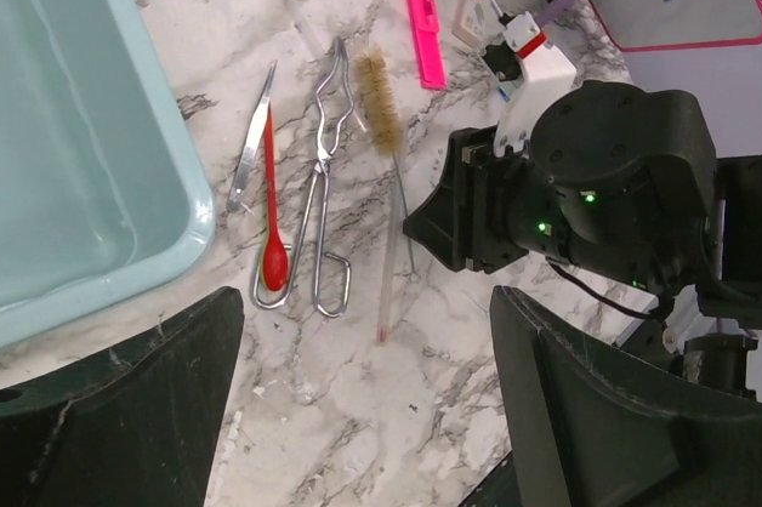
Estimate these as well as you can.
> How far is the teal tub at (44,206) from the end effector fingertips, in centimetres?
About 26.4 cm.
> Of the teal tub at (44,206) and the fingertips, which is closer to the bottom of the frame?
The fingertips.
